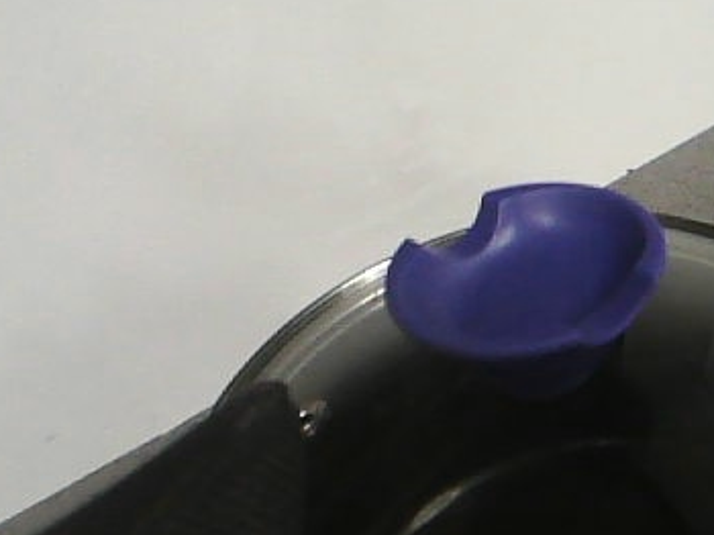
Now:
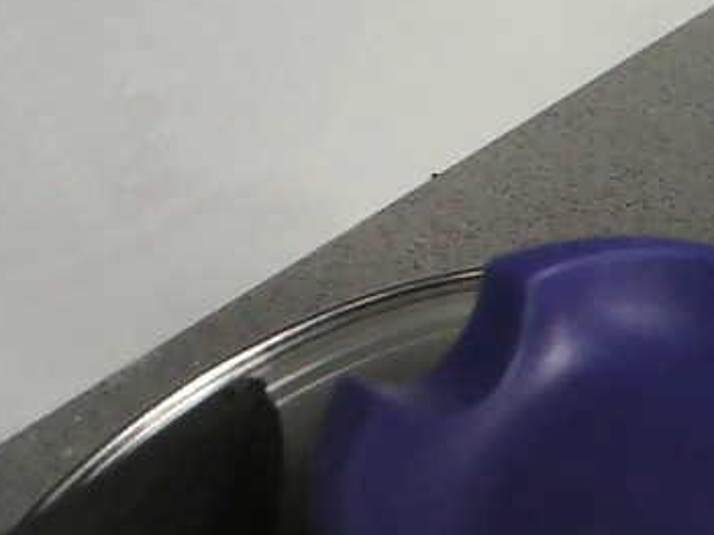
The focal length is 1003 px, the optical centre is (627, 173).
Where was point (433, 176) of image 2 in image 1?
[629, 171]
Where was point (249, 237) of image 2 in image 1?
hidden
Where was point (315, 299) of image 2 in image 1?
hidden
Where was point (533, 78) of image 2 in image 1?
out of view
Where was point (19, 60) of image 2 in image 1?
[340, 88]
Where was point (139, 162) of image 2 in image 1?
[414, 155]
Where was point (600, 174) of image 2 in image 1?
out of view
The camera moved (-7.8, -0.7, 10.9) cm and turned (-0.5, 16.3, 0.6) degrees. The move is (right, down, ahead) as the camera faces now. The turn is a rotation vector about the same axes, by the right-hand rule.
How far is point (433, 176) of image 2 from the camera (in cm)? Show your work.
In image 1: (629, 171)
Lens distortion: small
Corrected for the turn = (629, 171) rotated by (0.5, -16.3, -0.6) degrees = (336, 163)
Parallax in x = 336 - 433 = -97 px
Pixels from centre = 336 - 627 = -291 px
Depth = (focal length * move right - pixels from centre * move ahead) / parallax = (1003 * (-7.8) - (-291) * 10.9) / (-97) = (-7823.4 - (-3171.9)) / (-97) = -4651.5 / (-97) = 48.0 cm
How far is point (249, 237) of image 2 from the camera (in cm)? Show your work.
In image 1: hidden, so can't triangulate
Depth by eye ≈ 39.7 cm
